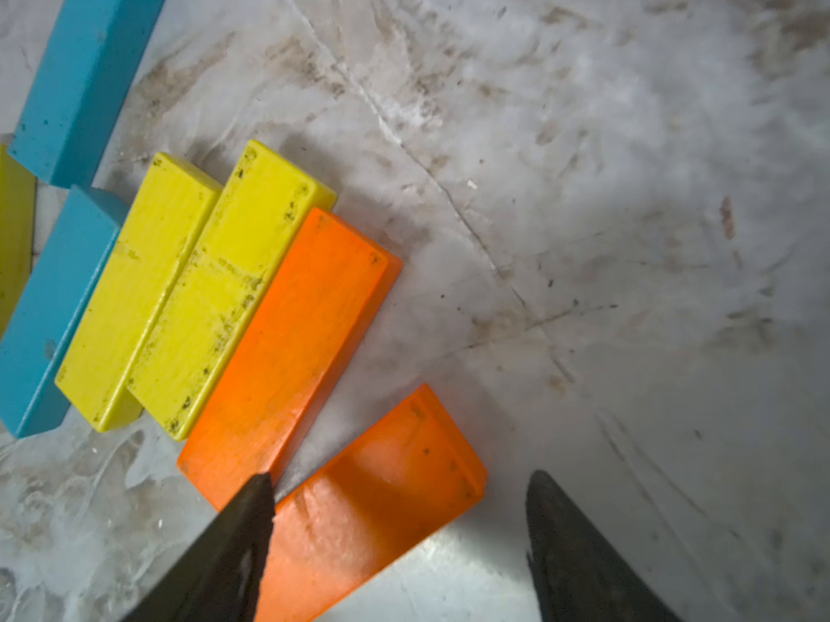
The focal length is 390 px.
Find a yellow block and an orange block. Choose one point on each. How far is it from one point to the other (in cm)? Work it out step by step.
Yellow block: pixel (268, 198), depth ≈ 11.7 cm
Orange block: pixel (402, 481), depth ≈ 10.0 cm
Gap in the image plane ≈ 8.2 cm
Depth gap = 11.7 - 10.0 = 1.7 cm
Distance = √(gap in the image plane² + depth gap²) = √(8.2² + 1.7²) = 8.4 cm
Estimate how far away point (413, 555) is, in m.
0.113
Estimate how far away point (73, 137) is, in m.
0.150
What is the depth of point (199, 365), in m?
0.124
